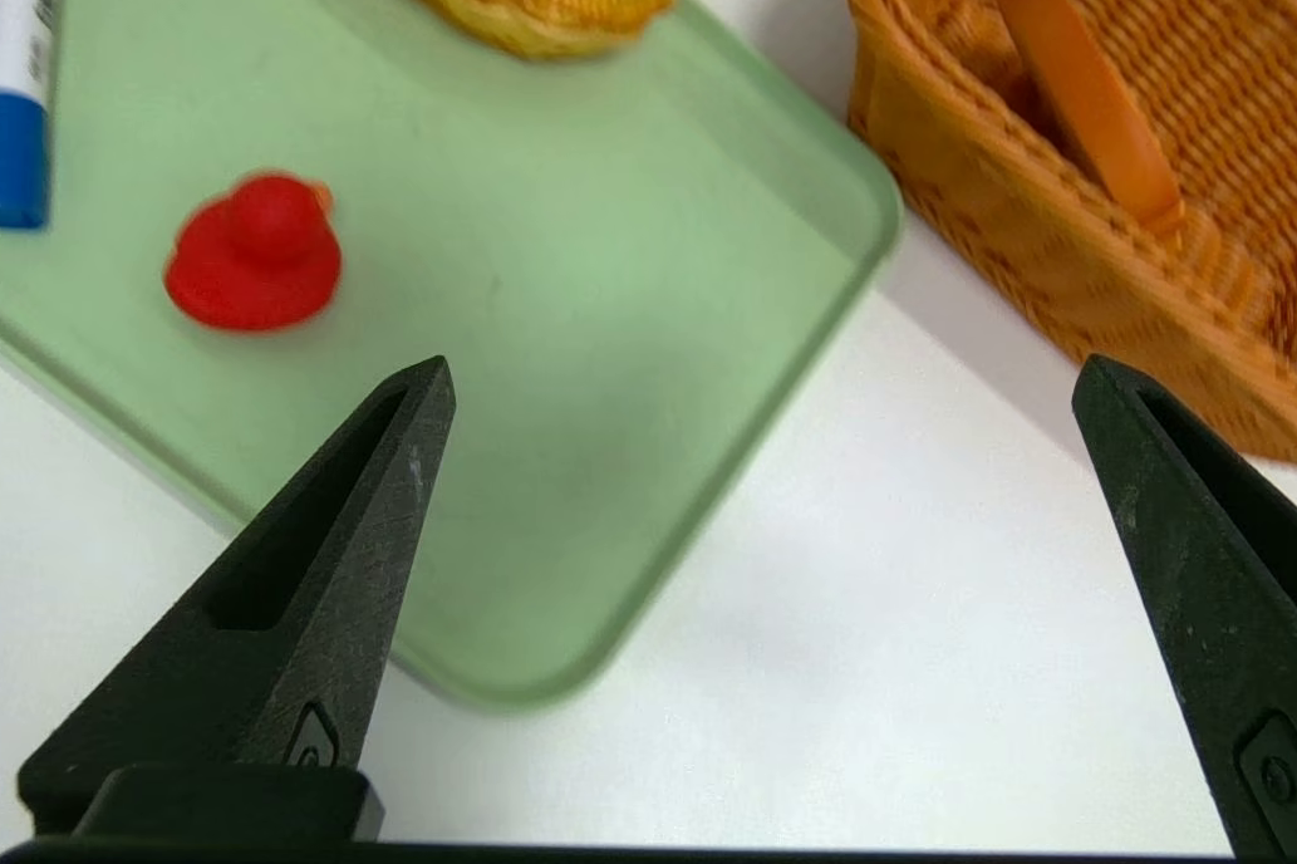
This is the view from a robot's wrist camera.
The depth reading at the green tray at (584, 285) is 0.297 m.
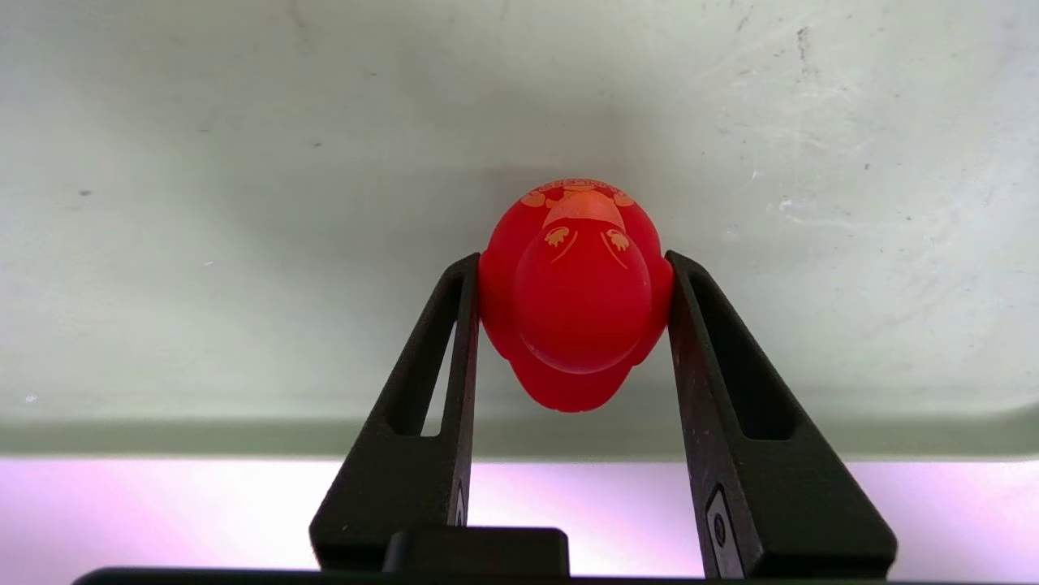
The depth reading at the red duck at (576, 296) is 0.107 m.
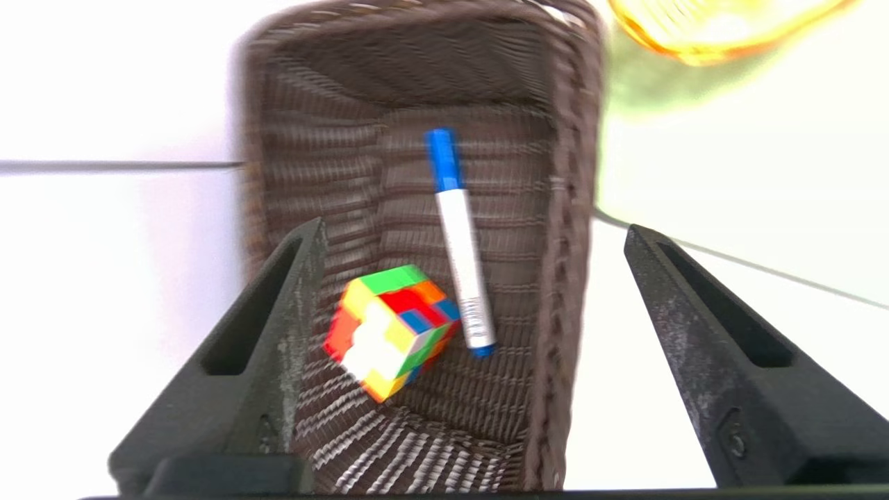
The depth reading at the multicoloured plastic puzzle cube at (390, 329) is 0.264 m.
